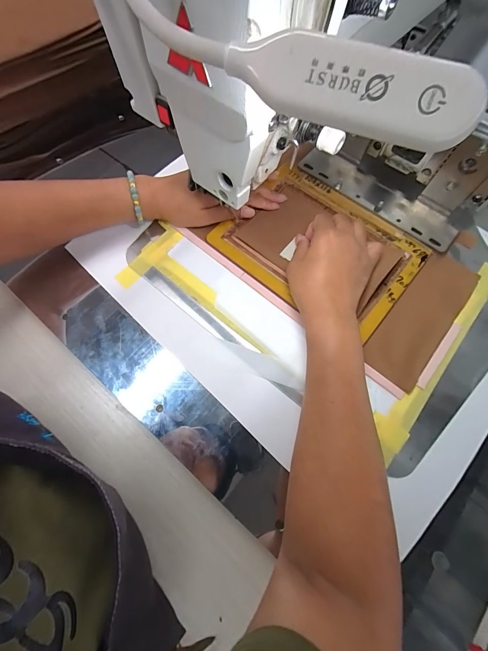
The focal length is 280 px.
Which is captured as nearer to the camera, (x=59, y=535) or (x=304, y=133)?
(x=59, y=535)

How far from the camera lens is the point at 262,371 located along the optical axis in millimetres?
310

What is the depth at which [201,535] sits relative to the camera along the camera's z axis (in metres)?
0.271

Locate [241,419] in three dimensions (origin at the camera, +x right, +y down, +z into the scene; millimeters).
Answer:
(-2, 98, 296)

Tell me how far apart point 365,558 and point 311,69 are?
0.277 m

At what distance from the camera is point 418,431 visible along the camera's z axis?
0.293 metres

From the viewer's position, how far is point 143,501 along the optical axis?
280 mm

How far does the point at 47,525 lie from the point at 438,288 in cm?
43.2

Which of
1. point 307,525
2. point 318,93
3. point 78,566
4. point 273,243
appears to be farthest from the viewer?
point 273,243

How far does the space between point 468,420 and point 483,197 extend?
0.251m

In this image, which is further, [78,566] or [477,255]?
[477,255]

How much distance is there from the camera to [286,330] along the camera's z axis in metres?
0.324

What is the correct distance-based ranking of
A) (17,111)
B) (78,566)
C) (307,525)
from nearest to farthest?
(78,566) → (307,525) → (17,111)

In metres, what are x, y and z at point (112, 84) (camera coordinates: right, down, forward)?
(-0.217, -0.400, 0.466)

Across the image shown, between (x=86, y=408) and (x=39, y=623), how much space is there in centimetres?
19.0

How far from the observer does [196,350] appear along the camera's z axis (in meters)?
0.320

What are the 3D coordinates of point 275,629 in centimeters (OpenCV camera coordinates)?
(1.9, 18.7, 17.5)

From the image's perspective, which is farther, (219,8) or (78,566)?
(78,566)

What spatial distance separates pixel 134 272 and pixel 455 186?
1.300ft

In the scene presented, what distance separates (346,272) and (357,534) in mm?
218

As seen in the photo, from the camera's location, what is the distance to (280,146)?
247 millimetres

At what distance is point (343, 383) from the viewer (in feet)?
0.814

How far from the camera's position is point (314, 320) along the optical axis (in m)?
0.277
